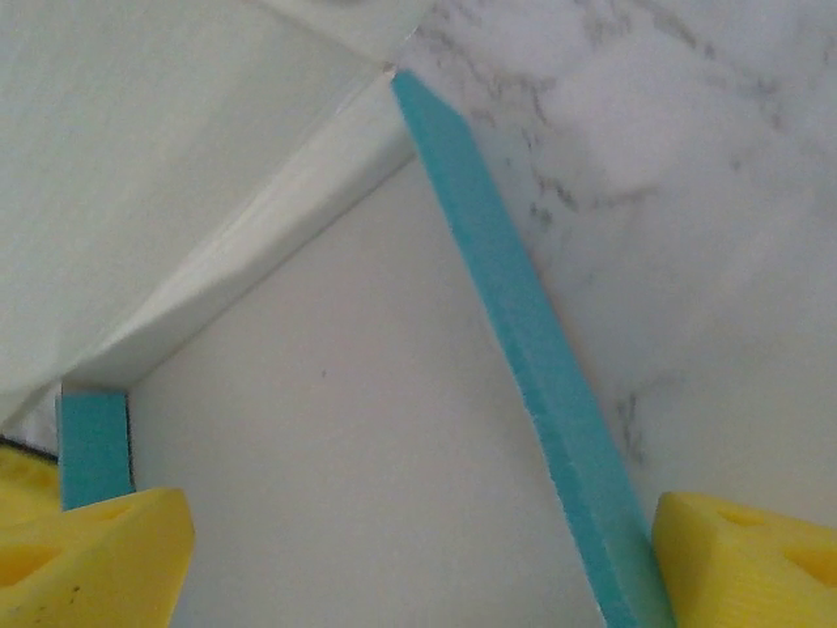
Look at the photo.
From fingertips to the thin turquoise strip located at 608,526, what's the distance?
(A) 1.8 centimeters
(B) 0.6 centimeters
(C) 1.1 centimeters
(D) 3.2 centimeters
D

